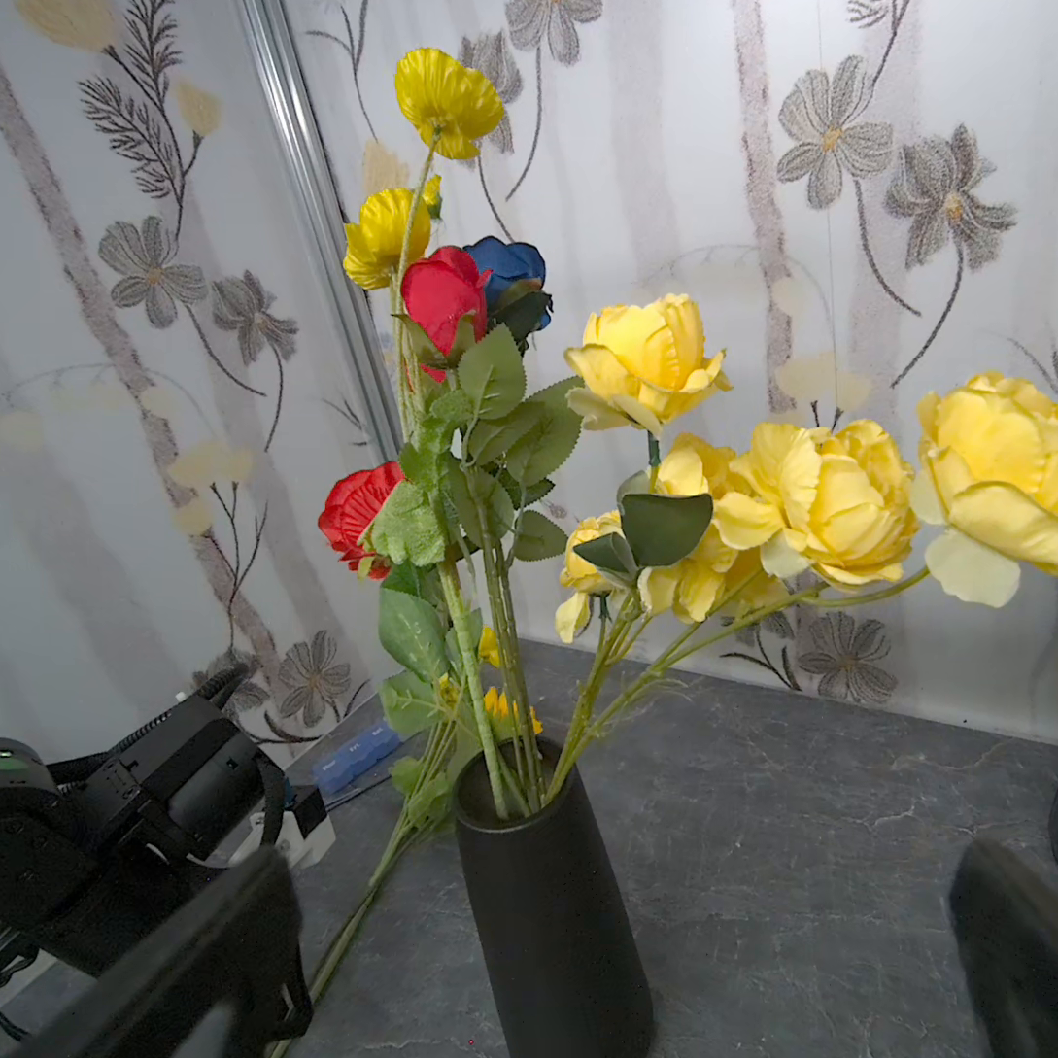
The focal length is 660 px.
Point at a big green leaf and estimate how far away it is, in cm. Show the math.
Location: (661, 522)
Endpoints: (623, 530), (705, 530)
Size in the image = 705 - 623 = 82 px
Real size ≈ 2.9 cm
Depth = focal length * real size / size in the image = 660 * 2.9 / 82 = 23.3 cm
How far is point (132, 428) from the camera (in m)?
0.673
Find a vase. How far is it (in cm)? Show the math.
Location: (570, 987)
Endpoints: (482, 947), (623, 908)
Size in the image = sqrt((623 - 482)^2 + (947 - 908)^2) = 146 px
Real size ≈ 8.5 cm
Depth = focal length * real size / size in the image = 660 * 8.5 / 146 = 38.4 cm
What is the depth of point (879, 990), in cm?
45.4
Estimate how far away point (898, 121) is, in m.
0.520
